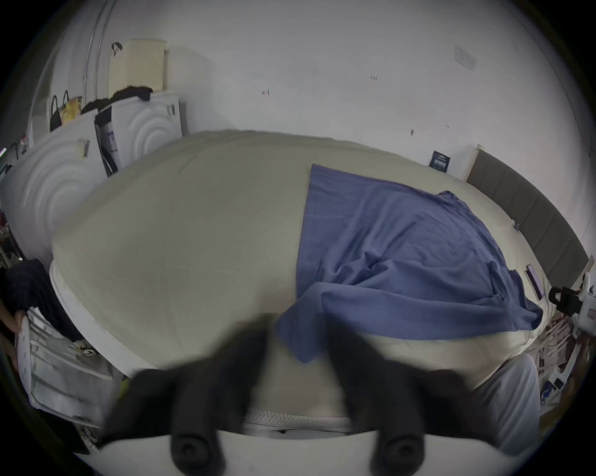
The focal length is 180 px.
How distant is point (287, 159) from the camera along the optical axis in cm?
41.3

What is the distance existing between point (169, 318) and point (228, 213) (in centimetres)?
16.9

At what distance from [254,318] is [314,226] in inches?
5.86

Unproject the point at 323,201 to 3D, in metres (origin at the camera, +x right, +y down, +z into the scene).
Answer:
(0.043, -0.064, 0.295)

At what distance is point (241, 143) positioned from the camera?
46.6 centimetres

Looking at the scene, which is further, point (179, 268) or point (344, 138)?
point (344, 138)

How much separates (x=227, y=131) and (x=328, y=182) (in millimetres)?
496

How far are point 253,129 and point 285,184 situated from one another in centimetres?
47.1

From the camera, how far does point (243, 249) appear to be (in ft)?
0.705

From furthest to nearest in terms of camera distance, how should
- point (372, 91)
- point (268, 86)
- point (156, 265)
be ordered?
1. point (268, 86)
2. point (372, 91)
3. point (156, 265)

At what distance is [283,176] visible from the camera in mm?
349

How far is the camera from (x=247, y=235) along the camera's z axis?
23.1 centimetres

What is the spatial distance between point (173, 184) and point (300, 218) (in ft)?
0.895

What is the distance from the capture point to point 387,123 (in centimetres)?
74.8

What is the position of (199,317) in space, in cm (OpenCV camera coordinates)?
(-10.0, 7.9, 14.9)

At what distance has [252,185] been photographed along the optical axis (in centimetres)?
31.5

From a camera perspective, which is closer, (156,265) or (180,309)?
(180,309)

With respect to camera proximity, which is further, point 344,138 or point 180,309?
point 344,138

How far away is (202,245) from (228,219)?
5.7 cm

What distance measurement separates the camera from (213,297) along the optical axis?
0.546ft

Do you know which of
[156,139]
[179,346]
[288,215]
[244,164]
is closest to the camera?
[179,346]

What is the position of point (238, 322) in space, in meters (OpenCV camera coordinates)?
(-0.059, 0.081, 0.154)

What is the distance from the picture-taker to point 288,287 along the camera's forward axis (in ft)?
0.620
